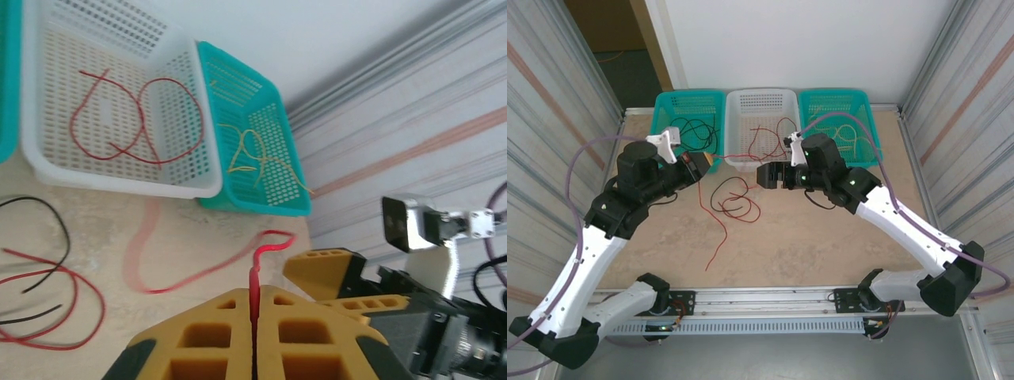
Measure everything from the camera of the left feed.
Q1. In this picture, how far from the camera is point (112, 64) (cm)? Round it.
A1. 54

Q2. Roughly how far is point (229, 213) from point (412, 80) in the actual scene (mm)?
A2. 585

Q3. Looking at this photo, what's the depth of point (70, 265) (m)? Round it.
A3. 0.38

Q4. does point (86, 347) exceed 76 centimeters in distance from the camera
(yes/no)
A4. no

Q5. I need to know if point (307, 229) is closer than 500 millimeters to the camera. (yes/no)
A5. no

